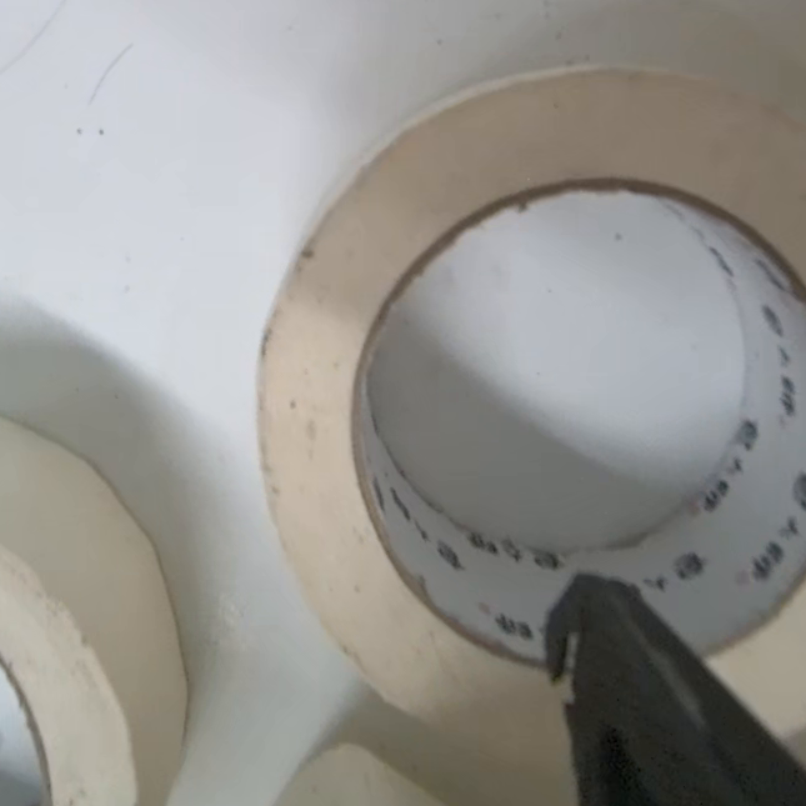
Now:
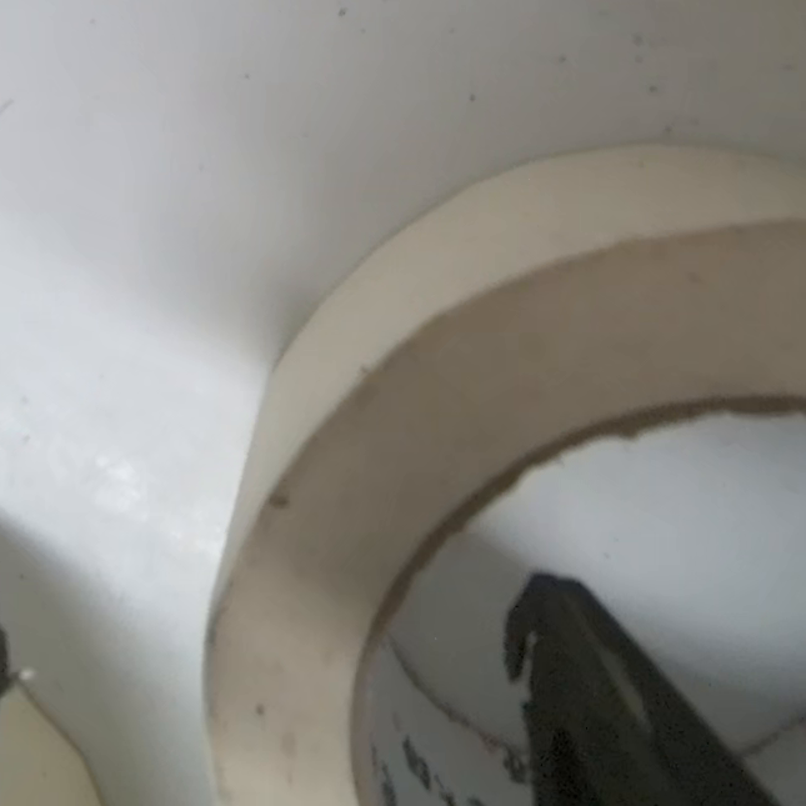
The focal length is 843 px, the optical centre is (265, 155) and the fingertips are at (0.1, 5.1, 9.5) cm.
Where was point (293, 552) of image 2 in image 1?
[316, 289]
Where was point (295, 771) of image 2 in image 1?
[315, 449]
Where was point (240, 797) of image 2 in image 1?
[278, 471]
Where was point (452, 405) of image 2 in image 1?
[415, 189]
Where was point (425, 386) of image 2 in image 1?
[398, 175]
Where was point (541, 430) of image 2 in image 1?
[472, 202]
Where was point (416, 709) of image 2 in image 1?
[404, 482]
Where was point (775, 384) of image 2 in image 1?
[610, 170]
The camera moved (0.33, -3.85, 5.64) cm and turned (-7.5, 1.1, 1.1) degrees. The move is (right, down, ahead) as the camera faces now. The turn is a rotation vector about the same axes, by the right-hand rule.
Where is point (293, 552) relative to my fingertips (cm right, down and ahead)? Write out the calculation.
Match in image 1: (316, 289)
Lens distortion: small
With the camera's turn undone = (316, 289) rotated by (7.5, -1.1, -1.1) degrees = (301, 177)
Parallax in y = 177 - 552 = -375 px
Pixels from centre = 177 - 155 = 22 px
Depth = (focal length · move down - pixels from centre · move ahead) / parallax = (843 · (-3.85) - 22 · 5.64) / (-375) = (-3245.55 - 124.08) / (-375) = -3369.63 / (-375) = 9.0 cm
Right of the camera ≈ 0.3 cm
Down from the camera ≈ 3.9 cm
From the fingertips = (right, down, depth) - fingertips = (0.3, 3.9, 9.0) - (0.1, 5.1, 9.5) = (0.2, -1.2, -0.5) cm
Between the fingers? maybe
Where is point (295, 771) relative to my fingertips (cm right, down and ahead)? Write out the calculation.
Match in image 1: (315, 449)
Lens distortion: small
With the camera's turn undone = (315, 449) rotated by (7.5, -1.1, -1.1) degrees = (302, 329)
Parallax in y = 329 - 771 = -442 px
Pixels from centre = 329 - 155 = 174 px
Depth = (focal length · move down - pixels from centre · move ahead) / parallax = (843 · (-3.85) - 174 · 5.64) / (-442) = (-3245.55 - 981.36) / (-442) = -4226.91 / (-442) = 9.6 cm
Right of the camera ≈ 0.3 cm
Down from the camera ≈ 6.5 cm
From the fingertips = (right, down, depth) - fingertips = (0.3, 6.5, 9.6) - (0.1, 5.1, 9.5) = (0.2, 1.4, 0.1) cm
Between the fingers? maybe
